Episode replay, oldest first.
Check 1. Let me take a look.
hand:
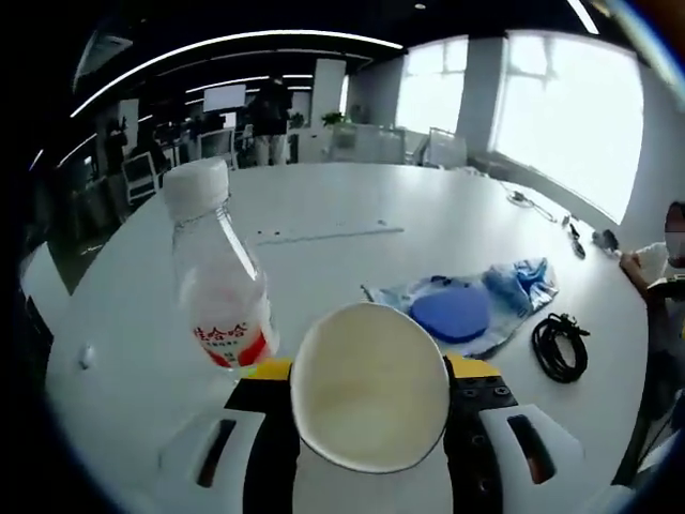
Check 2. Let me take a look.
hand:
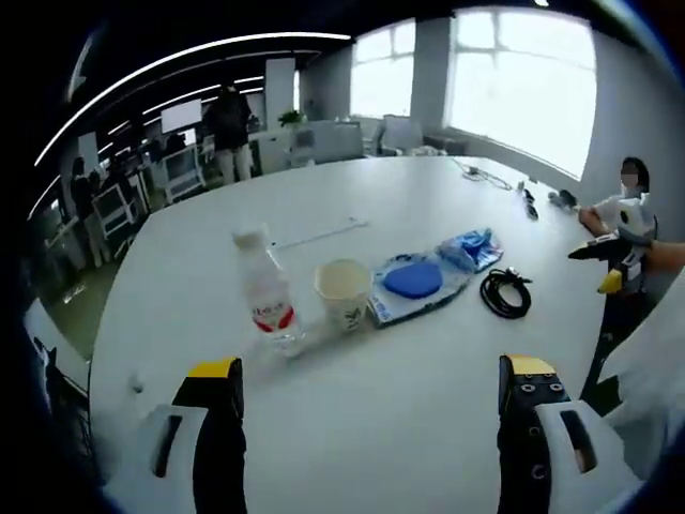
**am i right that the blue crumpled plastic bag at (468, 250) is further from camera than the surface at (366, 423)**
yes

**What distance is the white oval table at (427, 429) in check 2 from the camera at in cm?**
Depth: 19.5 cm.

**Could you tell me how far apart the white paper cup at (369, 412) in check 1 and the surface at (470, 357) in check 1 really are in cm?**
approx 16.4 cm

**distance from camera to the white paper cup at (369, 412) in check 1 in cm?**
Roughly 8.0 cm.

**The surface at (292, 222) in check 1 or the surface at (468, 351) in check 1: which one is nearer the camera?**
The surface at (468, 351) in check 1 is nearer the lens.

